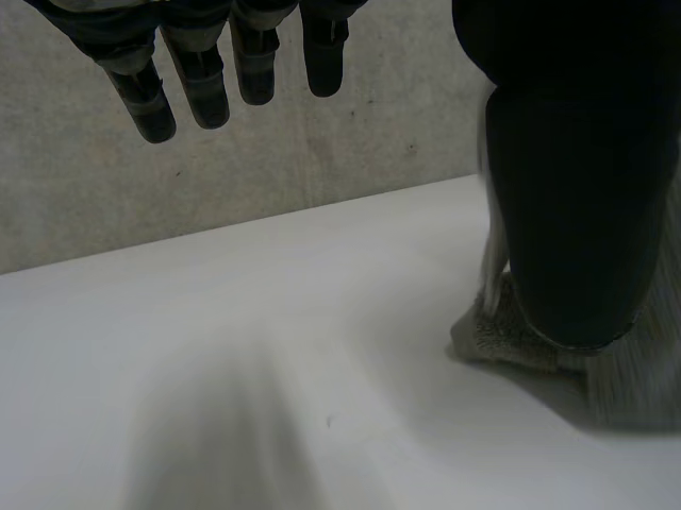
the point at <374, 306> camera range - 0.39 metres
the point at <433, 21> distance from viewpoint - 0.74 metres
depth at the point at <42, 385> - 0.33 metres
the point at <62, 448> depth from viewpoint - 0.26 metres
